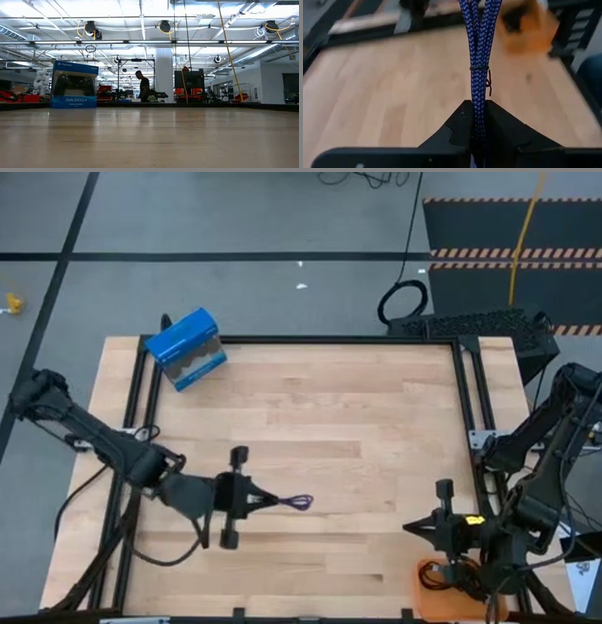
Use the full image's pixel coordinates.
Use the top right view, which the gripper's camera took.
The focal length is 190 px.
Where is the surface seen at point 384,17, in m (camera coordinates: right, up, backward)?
(-0.256, 0.252, -0.706)

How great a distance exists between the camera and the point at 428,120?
1.289ft

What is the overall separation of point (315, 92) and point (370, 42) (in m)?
0.225

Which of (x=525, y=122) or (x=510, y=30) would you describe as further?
(x=510, y=30)

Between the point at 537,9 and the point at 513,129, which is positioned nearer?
the point at 513,129

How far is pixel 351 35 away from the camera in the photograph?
65.6cm

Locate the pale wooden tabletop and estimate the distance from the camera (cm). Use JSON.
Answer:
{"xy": [383, 95], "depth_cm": 46.6}

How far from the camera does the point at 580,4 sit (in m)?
0.547

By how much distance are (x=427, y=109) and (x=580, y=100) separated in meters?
0.311

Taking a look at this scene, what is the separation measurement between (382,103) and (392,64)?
0.448 feet

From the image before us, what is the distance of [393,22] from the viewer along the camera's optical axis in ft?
2.156

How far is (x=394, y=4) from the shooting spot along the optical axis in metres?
2.678

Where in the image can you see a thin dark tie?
[480,68]

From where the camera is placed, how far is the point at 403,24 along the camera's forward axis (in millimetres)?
632

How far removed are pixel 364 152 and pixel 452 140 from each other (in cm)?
3.2

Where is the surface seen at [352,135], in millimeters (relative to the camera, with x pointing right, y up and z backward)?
(-212, -109, -403)

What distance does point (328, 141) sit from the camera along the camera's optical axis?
40.3 cm

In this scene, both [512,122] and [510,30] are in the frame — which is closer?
[512,122]

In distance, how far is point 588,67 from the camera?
2.206 feet
